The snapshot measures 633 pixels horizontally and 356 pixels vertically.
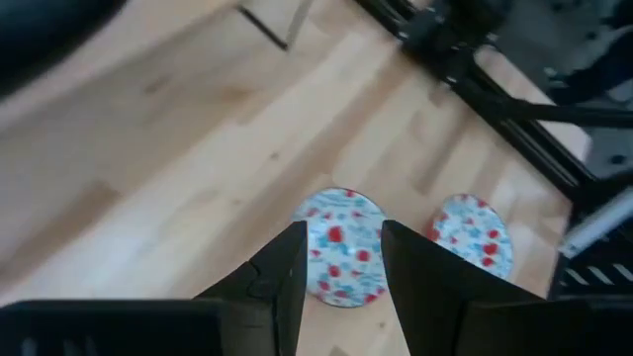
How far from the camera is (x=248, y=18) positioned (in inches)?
17.86

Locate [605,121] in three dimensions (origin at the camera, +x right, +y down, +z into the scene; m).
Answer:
(0.405, -0.085, 0.446)

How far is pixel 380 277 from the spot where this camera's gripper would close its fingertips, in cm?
24.8

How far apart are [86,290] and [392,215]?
0.338 m

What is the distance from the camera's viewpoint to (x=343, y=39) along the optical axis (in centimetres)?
50.5

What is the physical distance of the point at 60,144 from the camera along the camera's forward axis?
1.034 feet

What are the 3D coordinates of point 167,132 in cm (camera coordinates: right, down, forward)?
(-16.9, -5.5, 35.7)

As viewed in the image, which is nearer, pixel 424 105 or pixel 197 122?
pixel 197 122

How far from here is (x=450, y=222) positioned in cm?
42.8

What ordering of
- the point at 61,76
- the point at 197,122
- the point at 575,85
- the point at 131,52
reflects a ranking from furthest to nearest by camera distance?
the point at 575,85, the point at 197,122, the point at 131,52, the point at 61,76

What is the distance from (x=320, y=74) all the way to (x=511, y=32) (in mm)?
2495

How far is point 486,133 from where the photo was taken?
543 mm

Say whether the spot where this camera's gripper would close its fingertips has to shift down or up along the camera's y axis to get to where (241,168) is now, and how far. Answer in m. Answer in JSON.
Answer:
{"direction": "up", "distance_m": 0.034}

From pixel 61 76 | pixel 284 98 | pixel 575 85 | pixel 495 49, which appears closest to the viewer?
pixel 61 76

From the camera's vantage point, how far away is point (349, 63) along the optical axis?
1.611 feet

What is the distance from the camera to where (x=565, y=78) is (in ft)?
6.415

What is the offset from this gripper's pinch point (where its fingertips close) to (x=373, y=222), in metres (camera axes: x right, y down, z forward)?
(0.051, 0.027, 0.249)

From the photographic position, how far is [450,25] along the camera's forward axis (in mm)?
497

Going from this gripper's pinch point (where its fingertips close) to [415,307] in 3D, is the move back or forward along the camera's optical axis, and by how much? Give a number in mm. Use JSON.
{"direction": "back", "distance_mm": 30}

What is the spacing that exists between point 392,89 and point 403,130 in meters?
0.072

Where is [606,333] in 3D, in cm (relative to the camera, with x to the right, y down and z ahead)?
(3.3, 1.7, 3.6)

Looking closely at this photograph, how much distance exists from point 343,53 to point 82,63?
1.208 ft

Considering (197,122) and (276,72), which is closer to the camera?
(197,122)

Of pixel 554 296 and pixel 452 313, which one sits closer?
pixel 452 313

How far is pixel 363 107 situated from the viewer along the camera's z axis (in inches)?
18.48

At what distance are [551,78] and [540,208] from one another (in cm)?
220.6

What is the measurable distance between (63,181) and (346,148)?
0.314 meters
